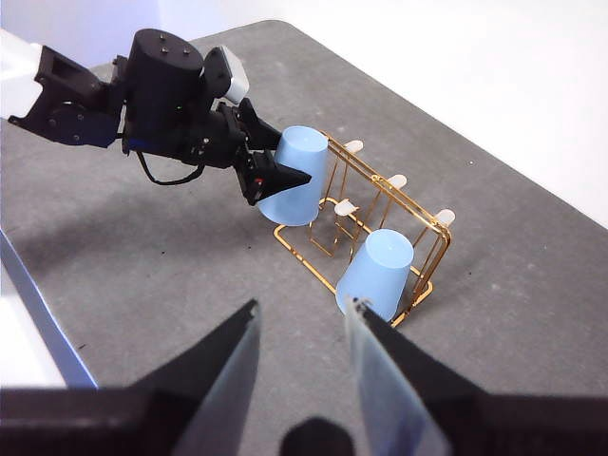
Q1. Is the gripper's aim off the cup at column 302, row 146 by no more than 0.04 meters? (yes/no)
A1. yes

Q2. Determine if the end effector, advanced 0.2 meters along its pointing direction, would still be short of the cup at column 302, row 146. (yes/no)
A2. yes

